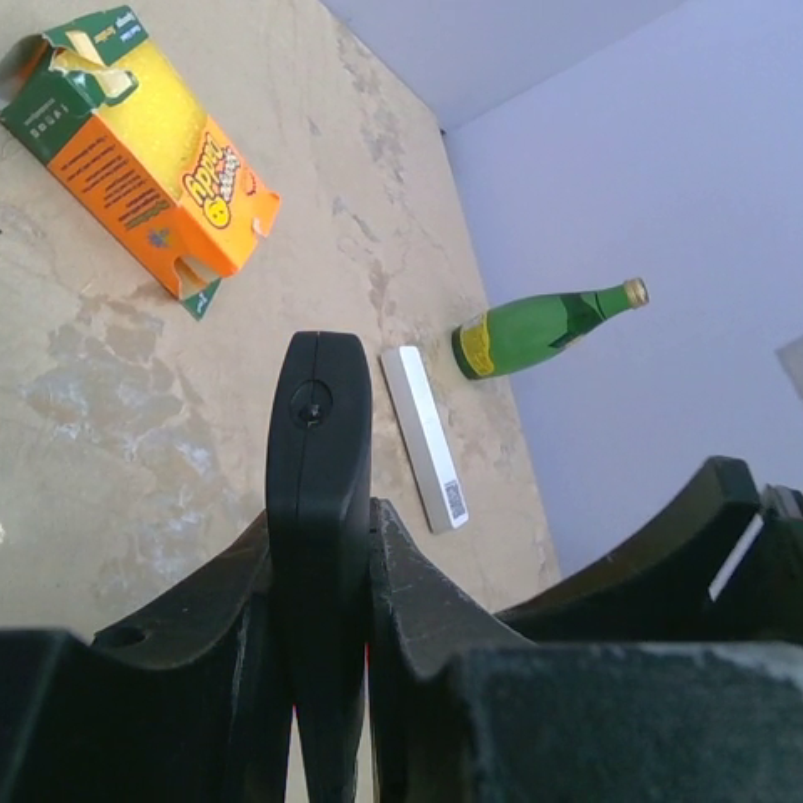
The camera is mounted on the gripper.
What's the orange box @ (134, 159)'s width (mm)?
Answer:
Around 79 mm
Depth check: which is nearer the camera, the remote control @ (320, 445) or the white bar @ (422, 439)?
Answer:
The remote control
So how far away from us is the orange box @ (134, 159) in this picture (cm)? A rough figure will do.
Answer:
Around 28 cm
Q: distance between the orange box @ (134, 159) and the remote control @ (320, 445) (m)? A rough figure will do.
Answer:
Around 0.25 m
